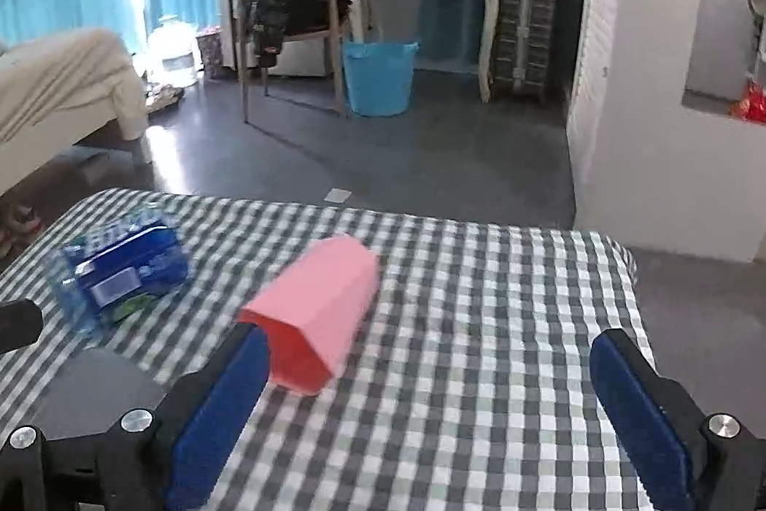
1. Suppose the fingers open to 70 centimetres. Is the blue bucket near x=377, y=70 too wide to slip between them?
No.
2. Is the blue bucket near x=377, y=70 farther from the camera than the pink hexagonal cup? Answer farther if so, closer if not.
Farther.
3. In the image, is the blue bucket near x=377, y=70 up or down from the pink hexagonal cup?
Up.
